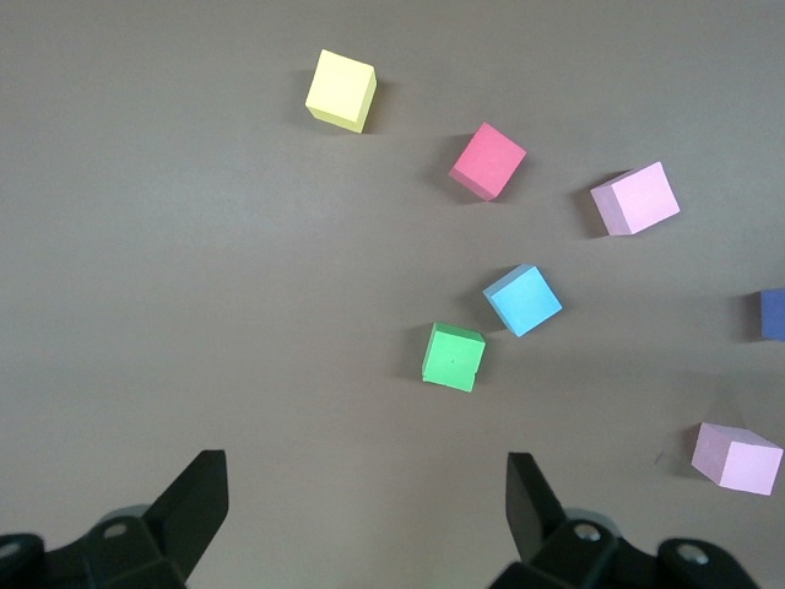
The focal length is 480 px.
Q1. Is pulling the pink foam cube at 734,457 to the right in the photo a way to move it away from the light blue cube at 521,297?
A1. Yes.

Q2. Would nudging the light blue cube at 521,297 leftward in the camera's view give it more room from the pink foam cube at 734,457?
A2. Yes.

Q3. If you slide a card upward over the picture from the bottom, which of the green cube at 454,355 or the pink foam cube at 734,457 disappears sooner?
A3. The pink foam cube.

